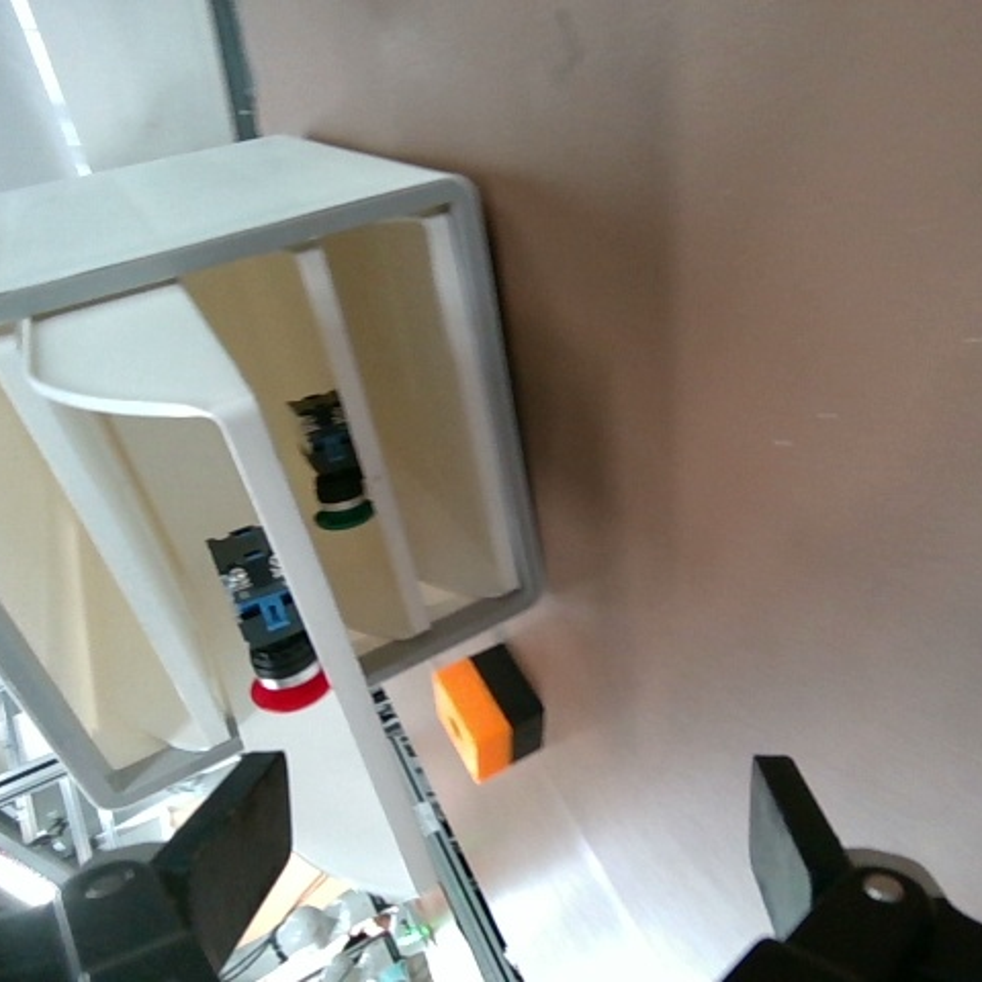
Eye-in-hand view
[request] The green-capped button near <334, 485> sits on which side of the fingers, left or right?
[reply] left
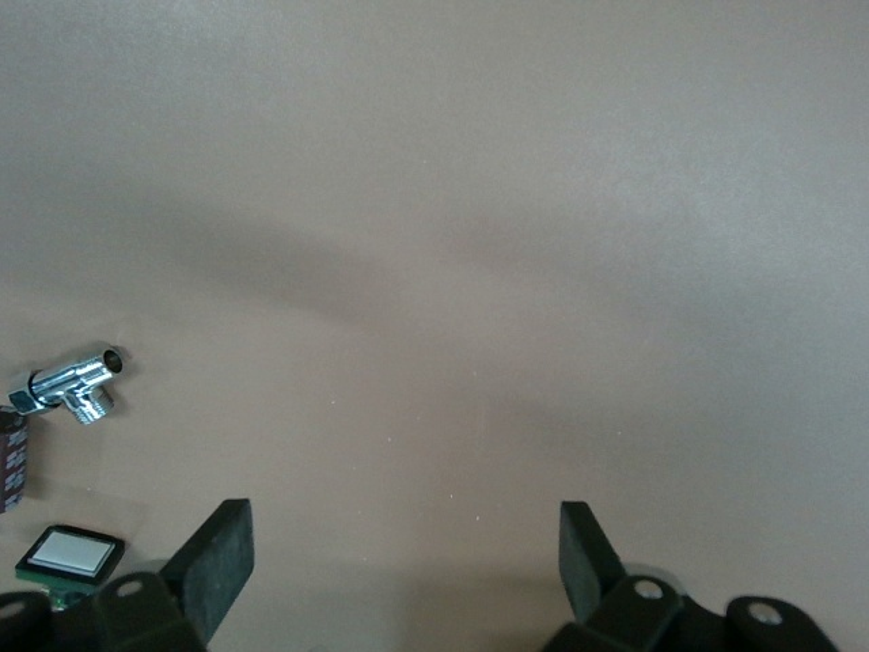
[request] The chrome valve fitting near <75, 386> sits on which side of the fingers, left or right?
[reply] left
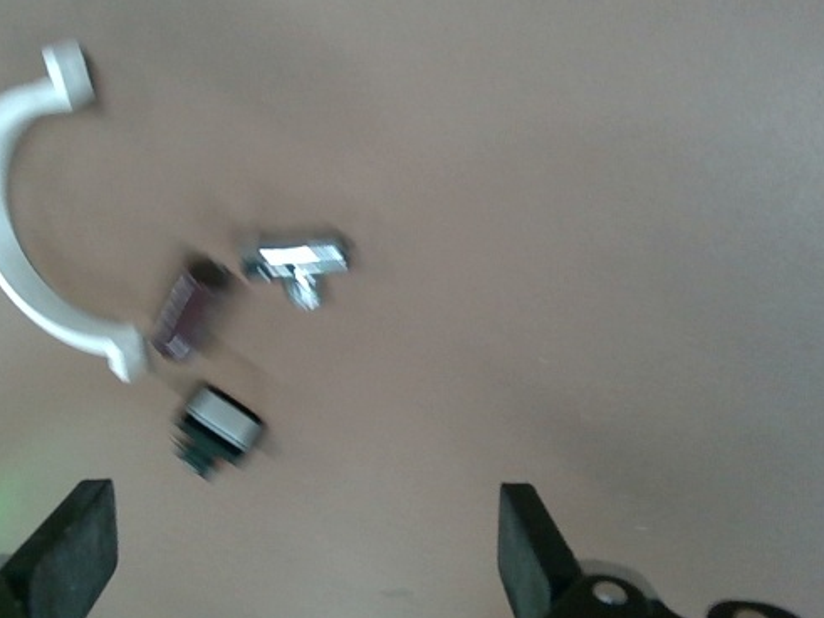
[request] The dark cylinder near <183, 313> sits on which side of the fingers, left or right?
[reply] left
